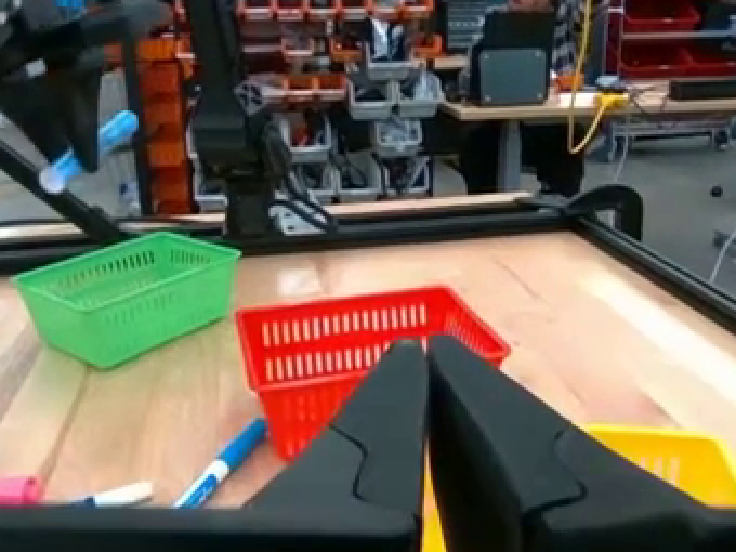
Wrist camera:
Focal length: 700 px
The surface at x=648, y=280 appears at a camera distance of 0.65 metres.
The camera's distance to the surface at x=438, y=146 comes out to 2.32 metres.
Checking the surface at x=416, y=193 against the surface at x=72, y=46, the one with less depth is the surface at x=72, y=46.
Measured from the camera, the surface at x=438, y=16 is 2.14 metres away.
